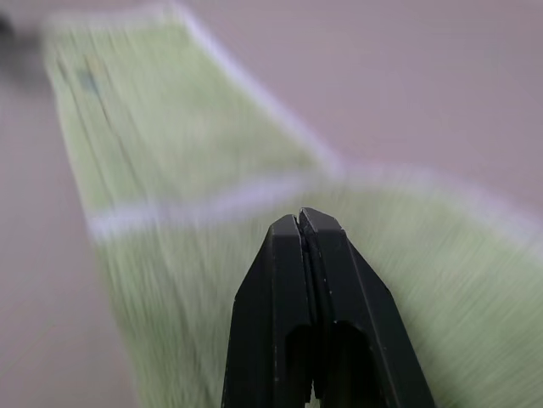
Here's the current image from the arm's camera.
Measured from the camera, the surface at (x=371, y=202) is 5 in away.
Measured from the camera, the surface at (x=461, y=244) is 4 in away.
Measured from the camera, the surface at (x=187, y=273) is 5 in away.
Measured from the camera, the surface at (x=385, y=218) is 5 in away.
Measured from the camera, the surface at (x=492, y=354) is 3 in away.
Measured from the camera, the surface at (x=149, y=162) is 7 in away.
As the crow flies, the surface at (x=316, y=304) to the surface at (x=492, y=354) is 2 in.
